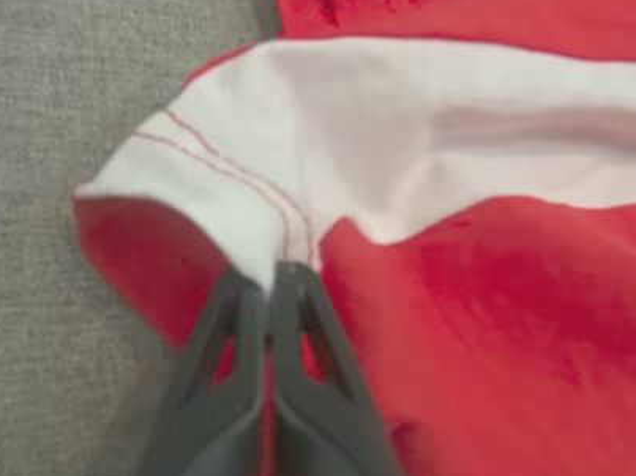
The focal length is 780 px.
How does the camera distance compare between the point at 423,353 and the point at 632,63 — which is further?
the point at 632,63

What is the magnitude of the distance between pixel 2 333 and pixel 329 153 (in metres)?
0.060

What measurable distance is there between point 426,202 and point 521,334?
0.027m

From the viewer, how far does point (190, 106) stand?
0.117m

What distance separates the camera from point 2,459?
0.107 m

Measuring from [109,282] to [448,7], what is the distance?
3.13 inches

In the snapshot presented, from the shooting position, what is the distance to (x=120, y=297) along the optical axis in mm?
123

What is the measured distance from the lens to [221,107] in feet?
0.392

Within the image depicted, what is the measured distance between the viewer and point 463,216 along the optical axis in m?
0.137

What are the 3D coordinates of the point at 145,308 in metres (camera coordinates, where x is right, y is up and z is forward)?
(-0.027, -0.011, 0.122)

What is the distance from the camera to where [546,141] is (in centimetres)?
14.4

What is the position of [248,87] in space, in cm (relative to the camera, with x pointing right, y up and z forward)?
(-1.1, 2.4, 12.3)

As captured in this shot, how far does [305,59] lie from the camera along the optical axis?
0.415ft

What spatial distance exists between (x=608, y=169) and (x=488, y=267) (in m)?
0.035

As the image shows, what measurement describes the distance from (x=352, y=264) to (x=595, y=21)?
0.067 m

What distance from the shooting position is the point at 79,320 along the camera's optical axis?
0.119 m

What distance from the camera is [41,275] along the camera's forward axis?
11.9cm

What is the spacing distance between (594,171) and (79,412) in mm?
101

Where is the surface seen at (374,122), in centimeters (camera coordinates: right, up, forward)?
(0.9, 1.9, 13.1)
